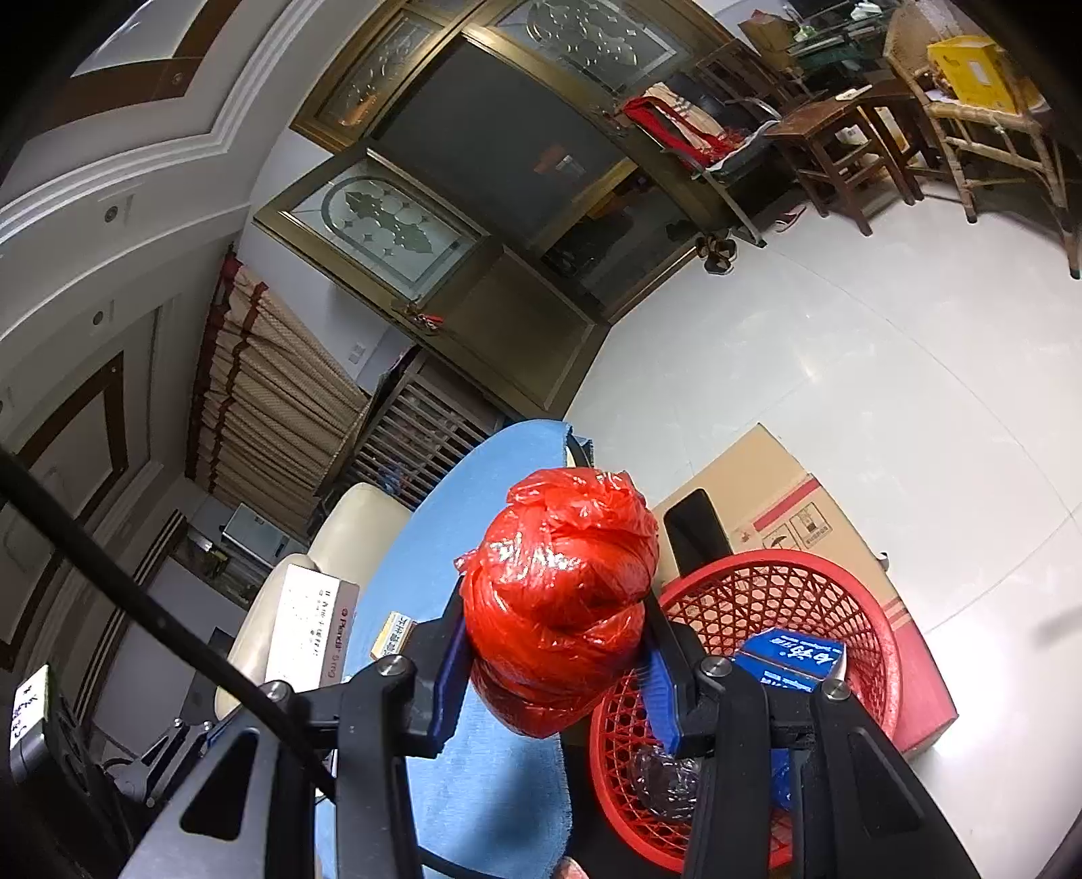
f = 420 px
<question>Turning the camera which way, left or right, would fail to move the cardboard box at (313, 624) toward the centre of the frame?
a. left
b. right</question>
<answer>b</answer>
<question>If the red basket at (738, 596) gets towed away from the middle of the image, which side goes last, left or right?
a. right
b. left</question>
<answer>b</answer>
